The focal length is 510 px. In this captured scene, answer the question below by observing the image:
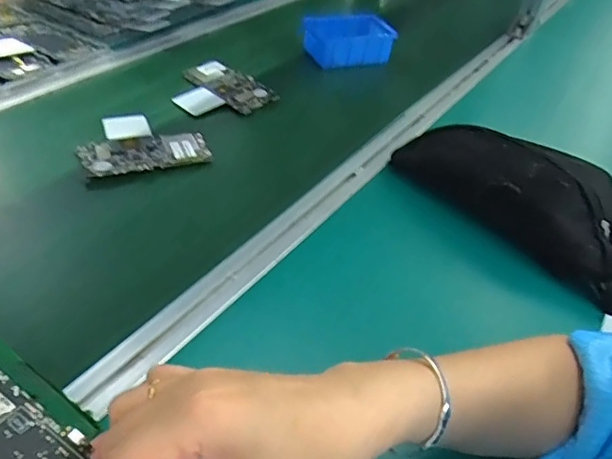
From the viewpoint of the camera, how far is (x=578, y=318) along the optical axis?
21.32 inches

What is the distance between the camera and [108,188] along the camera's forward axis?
1.986ft

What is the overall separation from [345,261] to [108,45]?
529 millimetres

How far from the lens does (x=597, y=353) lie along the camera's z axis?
1.070 feet

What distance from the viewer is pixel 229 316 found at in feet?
2.33

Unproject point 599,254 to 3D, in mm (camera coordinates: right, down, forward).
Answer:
(307, 26, 532)

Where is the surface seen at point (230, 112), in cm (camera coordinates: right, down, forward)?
(-11.0, -17.2, 74.5)

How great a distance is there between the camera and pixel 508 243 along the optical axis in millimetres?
567

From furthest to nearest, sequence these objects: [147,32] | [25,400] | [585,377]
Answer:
[147,32], [585,377], [25,400]

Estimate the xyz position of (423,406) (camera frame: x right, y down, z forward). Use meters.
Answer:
(0.061, 0.092, 0.264)

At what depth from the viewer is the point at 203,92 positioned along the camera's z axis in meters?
0.77

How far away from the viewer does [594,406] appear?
0.998ft

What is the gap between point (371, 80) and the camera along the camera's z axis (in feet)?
2.95

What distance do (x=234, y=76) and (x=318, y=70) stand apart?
0.558 feet

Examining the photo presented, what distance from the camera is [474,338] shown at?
2.099ft

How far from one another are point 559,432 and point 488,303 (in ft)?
0.94

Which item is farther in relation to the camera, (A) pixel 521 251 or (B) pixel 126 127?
(B) pixel 126 127

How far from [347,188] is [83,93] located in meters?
0.41

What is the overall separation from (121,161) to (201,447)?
0.48 meters

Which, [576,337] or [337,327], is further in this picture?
[337,327]

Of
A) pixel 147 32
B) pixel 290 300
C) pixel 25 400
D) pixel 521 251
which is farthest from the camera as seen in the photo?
pixel 147 32

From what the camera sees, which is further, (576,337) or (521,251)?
(521,251)

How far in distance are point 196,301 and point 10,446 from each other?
0.29 meters
